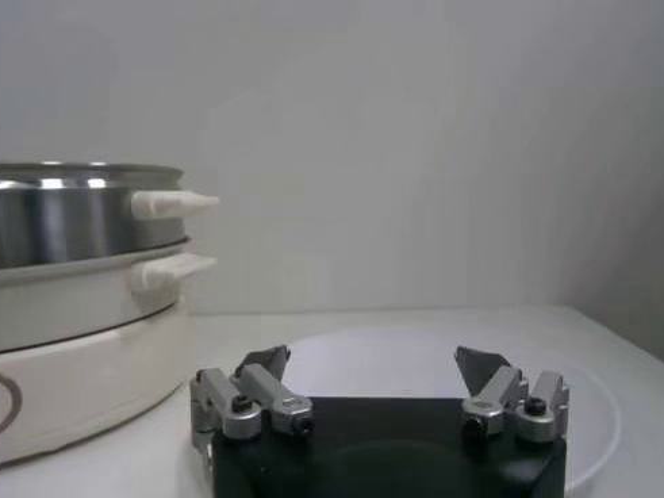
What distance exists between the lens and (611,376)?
0.420m

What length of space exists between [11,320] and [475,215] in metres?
0.603

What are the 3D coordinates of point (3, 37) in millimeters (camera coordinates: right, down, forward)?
(-516, -332, 729)

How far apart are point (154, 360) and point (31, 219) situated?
15.5 centimetres

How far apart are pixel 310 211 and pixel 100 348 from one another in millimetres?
414

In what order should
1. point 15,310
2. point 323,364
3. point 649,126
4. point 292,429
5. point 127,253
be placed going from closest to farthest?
1. point 292,429
2. point 15,310
3. point 127,253
4. point 323,364
5. point 649,126

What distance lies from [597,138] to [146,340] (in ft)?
2.242

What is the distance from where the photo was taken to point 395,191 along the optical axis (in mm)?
710

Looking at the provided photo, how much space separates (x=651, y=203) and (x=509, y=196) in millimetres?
227

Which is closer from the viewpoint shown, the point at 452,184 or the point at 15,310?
the point at 15,310

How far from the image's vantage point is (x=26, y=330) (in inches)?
13.20

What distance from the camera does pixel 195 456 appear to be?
1.070ft

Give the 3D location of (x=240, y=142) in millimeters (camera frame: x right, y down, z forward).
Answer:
(-145, -168, 719)

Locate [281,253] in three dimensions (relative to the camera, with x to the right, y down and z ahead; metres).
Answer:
(-0.081, 0.008, 0.739)

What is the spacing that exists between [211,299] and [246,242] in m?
0.115

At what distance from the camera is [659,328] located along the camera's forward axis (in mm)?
718

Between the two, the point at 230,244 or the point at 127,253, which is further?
the point at 230,244

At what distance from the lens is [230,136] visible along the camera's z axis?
2.357ft

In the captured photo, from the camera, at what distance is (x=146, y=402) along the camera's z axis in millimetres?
401

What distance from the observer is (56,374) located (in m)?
0.344

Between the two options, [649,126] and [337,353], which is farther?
[649,126]

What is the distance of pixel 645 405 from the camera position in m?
0.363

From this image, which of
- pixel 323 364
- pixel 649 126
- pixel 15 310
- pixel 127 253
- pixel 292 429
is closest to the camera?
pixel 292 429
